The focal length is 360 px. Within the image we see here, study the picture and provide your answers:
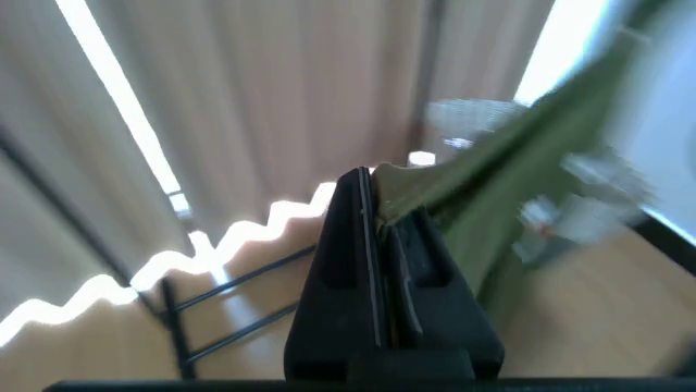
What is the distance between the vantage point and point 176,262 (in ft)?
3.809

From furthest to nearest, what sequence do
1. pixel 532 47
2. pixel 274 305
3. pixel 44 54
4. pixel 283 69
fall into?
pixel 532 47 > pixel 274 305 > pixel 283 69 > pixel 44 54

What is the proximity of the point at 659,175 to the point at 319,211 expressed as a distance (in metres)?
1.156

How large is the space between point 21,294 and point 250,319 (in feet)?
2.169

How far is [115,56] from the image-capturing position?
2.328ft

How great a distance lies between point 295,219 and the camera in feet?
4.234

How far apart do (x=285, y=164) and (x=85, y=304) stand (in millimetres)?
734

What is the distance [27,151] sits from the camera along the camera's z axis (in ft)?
2.473

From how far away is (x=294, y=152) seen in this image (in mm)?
1108

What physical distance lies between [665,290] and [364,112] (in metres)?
1.102

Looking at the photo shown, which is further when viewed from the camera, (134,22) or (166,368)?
(166,368)

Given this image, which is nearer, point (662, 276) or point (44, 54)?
point (44, 54)

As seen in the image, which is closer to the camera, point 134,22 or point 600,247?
point 134,22

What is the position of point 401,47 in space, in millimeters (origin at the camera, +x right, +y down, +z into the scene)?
(166, -430, 1041)

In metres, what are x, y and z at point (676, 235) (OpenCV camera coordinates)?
(1.134, 0.141, 1.211)

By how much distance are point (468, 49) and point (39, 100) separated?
116.2 centimetres

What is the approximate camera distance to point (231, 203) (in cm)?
114.5

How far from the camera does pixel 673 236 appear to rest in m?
1.219

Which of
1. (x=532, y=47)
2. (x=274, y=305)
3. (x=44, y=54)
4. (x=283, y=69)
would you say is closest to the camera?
(x=44, y=54)

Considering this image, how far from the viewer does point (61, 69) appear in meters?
0.705

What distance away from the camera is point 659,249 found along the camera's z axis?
1222 millimetres

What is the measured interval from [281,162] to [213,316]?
50.0cm

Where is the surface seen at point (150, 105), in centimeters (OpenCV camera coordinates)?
(-44.2, -20.4, 80.8)
